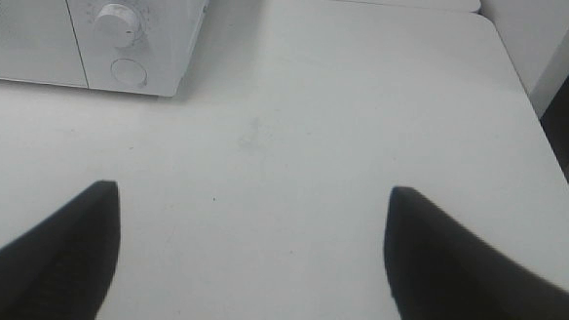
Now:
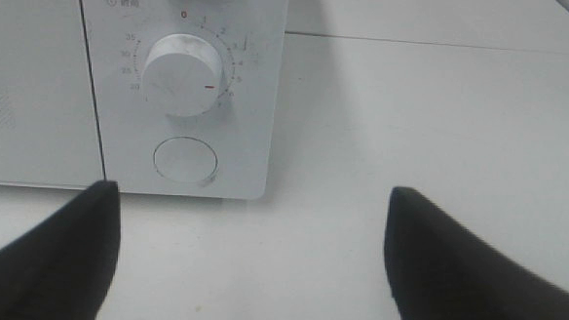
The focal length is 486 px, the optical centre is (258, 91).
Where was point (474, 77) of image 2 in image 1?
[356, 27]
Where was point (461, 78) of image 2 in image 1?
[346, 27]
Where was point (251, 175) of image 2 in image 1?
[166, 82]
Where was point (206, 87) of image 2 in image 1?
[126, 32]
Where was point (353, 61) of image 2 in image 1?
[273, 13]
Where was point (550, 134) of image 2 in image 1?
[386, 67]
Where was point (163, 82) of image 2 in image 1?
[105, 29]
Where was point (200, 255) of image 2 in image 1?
[137, 124]
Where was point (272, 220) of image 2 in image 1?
[183, 109]
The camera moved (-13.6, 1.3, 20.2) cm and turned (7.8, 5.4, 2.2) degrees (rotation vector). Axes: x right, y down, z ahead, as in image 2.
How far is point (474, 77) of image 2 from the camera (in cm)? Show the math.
Same point in image 1: (356, 27)
Lens distortion: small
With the camera's turn undone = (356, 27) rotated by (-7.8, -5.4, -2.2) degrees = (307, 91)
Parallax in x = 307 - 474 = -167 px
Pixels from centre = 307 - 258 = 49 px
Depth = (focal length * move right - pixels from centre * move ahead) / parallax = (486 * (-13.6) - 49 * 20.2) / (-167) = (-6609.6 - 989.8) / (-167) = -7599.4 / (-167) = 45.5 cm
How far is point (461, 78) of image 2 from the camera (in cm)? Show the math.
Same point in image 1: (346, 27)
Lens distortion: small
With the camera's turn undone = (346, 27) rotated by (-7.8, -5.4, -2.2) degrees = (298, 92)
Parallax in x = 298 - 461 = -163 px
Pixels from centre = 298 - 258 = 40 px
Depth = (focal length * move right - pixels from centre * move ahead) / parallax = (486 * (-13.6) - 40 * 20.2) / (-163) = (-6609.6 - 808) / (-163) = -7417.6 / (-163) = 45.5 cm
